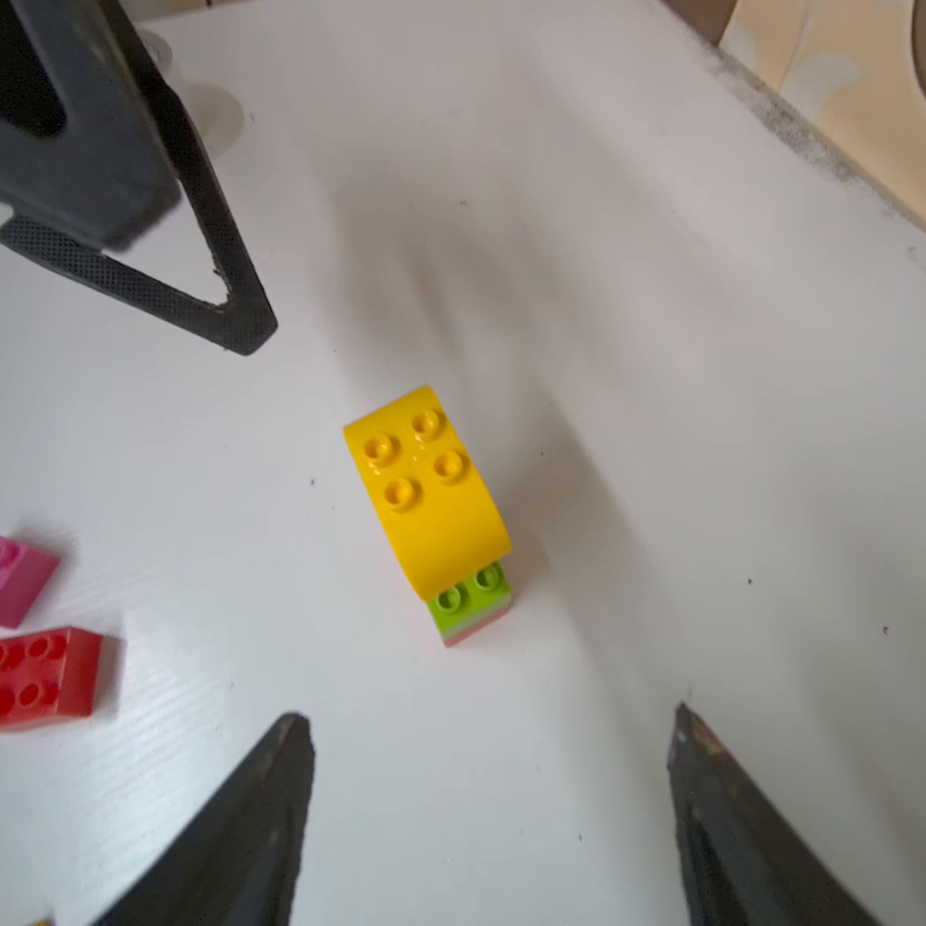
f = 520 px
[request] To set a cup at the far right of the pair in the image, next to which object should it go, the yellow plastic brick located at x=422, y=480 or the small red square studded brick located at x=36, y=686?
[reply] the yellow plastic brick
[request] Counting pixel rows from the top of the image, which of the yellow plastic brick located at x=422, y=480 or the small red square studded brick located at x=36, y=686 has the lower row index?
[reply] the yellow plastic brick
[request] For someone facing the lens head-on, which arm, right or left, could reach the small red square studded brick located at x=36, y=686 without crossing their body?
[reply] right
